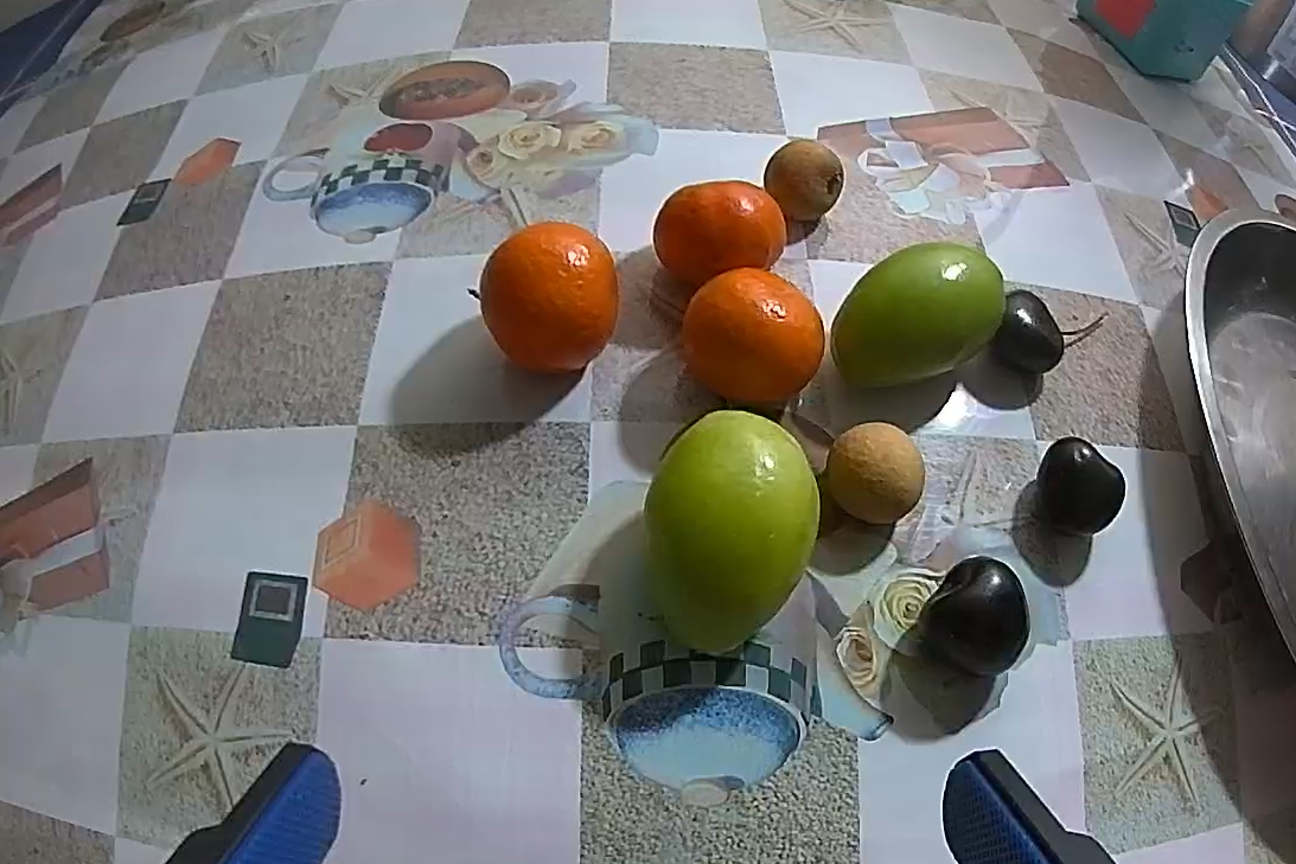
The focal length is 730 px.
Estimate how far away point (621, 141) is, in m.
0.234
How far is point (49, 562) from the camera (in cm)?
18.1
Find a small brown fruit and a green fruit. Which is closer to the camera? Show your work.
Small brown fruit: at (803, 176), depth ≈ 20.4 cm
Green fruit: at (731, 518), depth ≈ 15.1 cm
Depths: 15.1 < 20.4
Closer: green fruit
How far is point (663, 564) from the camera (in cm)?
15.8
